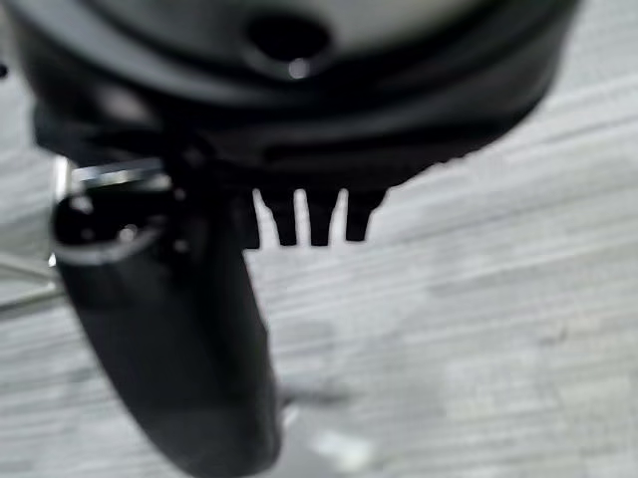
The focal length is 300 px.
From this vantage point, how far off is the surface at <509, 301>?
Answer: Roughly 0.499 m from the viewpoint.
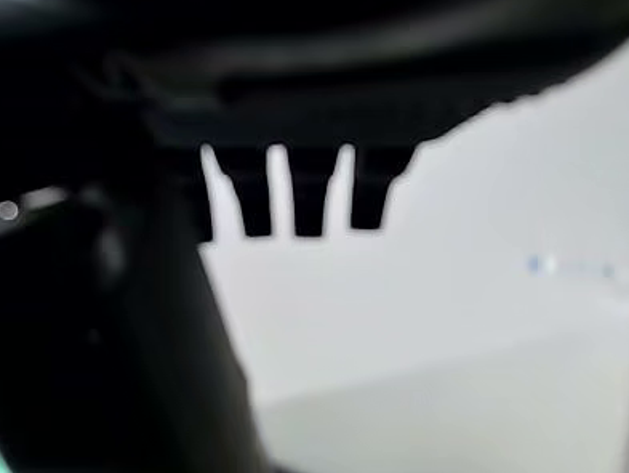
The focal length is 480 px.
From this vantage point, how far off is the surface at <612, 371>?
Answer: Roughly 0.703 m from the viewpoint.
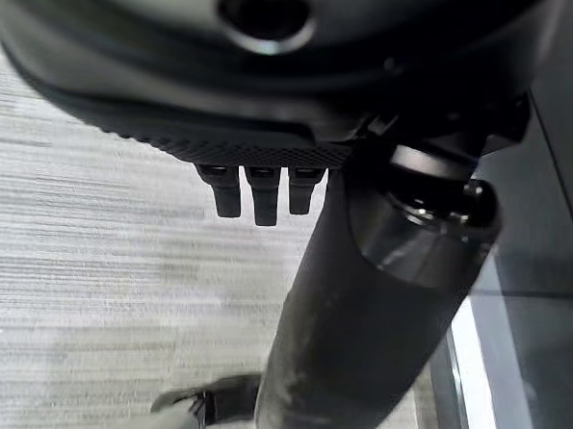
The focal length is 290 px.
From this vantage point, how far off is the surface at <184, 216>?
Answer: Roughly 0.559 m from the viewpoint.
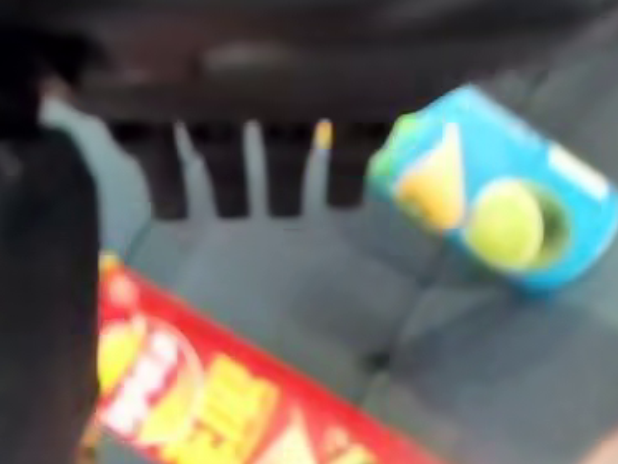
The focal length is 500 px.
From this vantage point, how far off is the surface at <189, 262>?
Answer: Roughly 0.339 m from the viewpoint.
